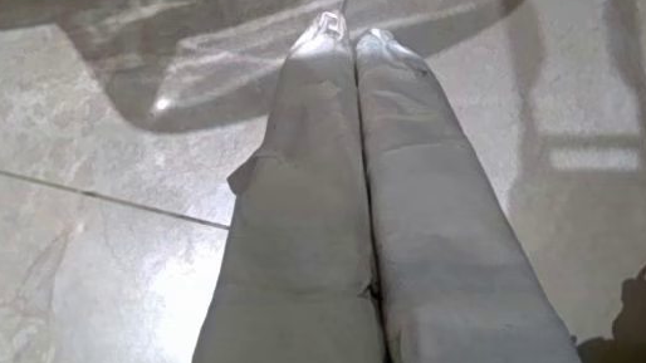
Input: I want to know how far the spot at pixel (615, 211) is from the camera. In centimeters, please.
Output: Estimated at 72.9 cm.
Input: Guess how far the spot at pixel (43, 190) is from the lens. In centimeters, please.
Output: Roughly 70.1 cm from the viewpoint.
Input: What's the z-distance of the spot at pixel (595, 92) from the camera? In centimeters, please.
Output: Maybe 74.2 cm.
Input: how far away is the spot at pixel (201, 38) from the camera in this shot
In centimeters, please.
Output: The depth is 72.7 cm.
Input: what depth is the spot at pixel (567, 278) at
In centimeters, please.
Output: It's 71.9 cm away.
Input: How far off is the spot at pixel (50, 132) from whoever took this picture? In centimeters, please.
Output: Its depth is about 70.8 cm.
